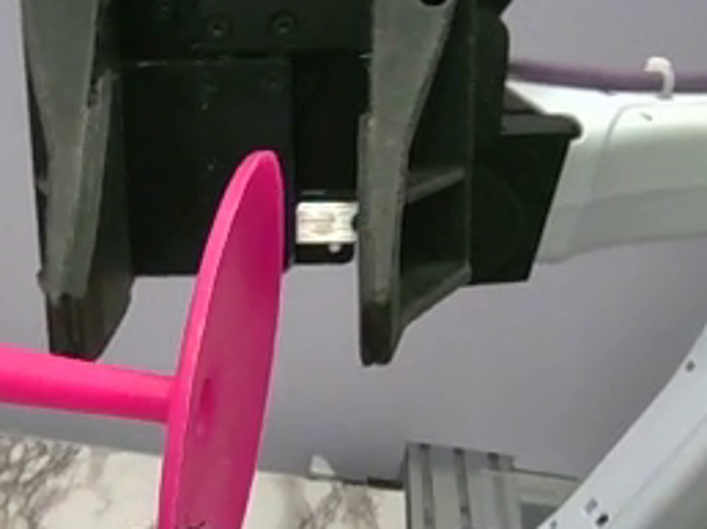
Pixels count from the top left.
How far off is the spot at [319, 442] from whoever took this picture? Tell me briefly.
Somewhere near 0.911 metres.
Is it the spot at [294, 428] or the spot at [261, 212] that's closer to the camera? Answer in a sentence.
The spot at [261, 212] is the nearer one.
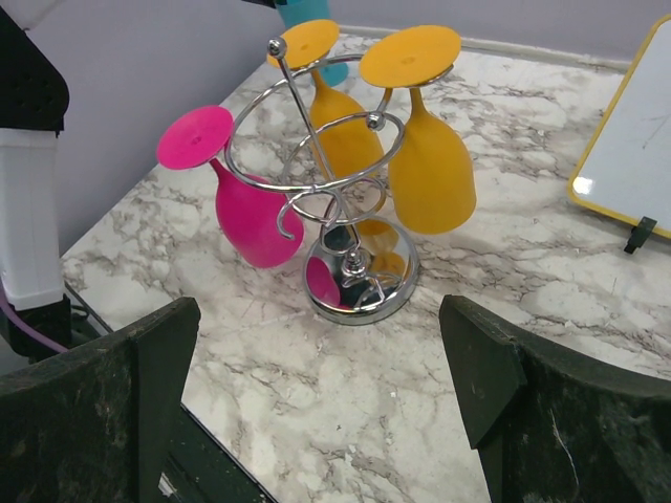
How far off is the spot at [24, 359] from whoever took this picture? Tell me briefly.
Somewhere near 0.605 metres.
Is it the spot at [337, 423] or the spot at [477, 83] that's closer to the camera? Answer in a sentence.
The spot at [337, 423] is the nearer one.
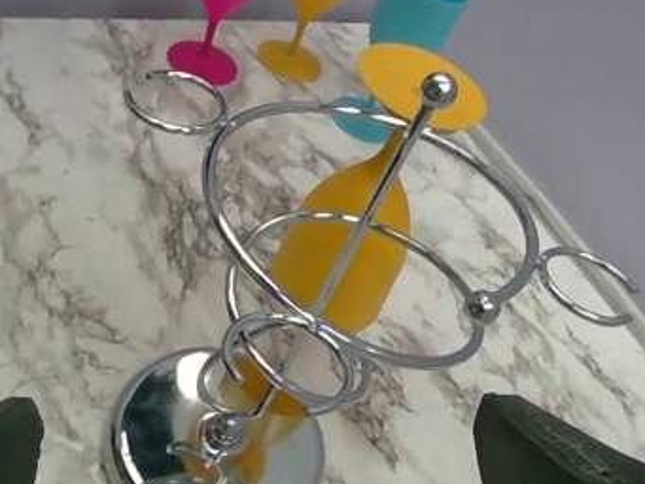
How far off is the spot at [199, 78] from whoever took this picture? Tell me briefly.
Somewhere near 0.735 metres.
Is it the spot at [456, 4] or the spot at [0, 326] that's closer to the camera? Answer in a sentence.
The spot at [0, 326] is the nearer one.
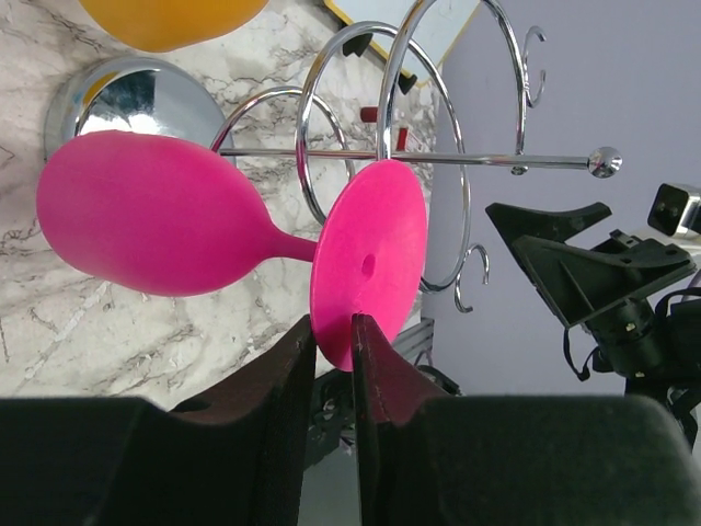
How far off is the spot at [115, 444] from whoever took this picture? Tell me briefly.
Somewhere near 0.031 metres.
Is it the spot at [325, 310] or the spot at [257, 164] that's closer to the camera? Answer in a sentence.
The spot at [325, 310] is the nearer one.
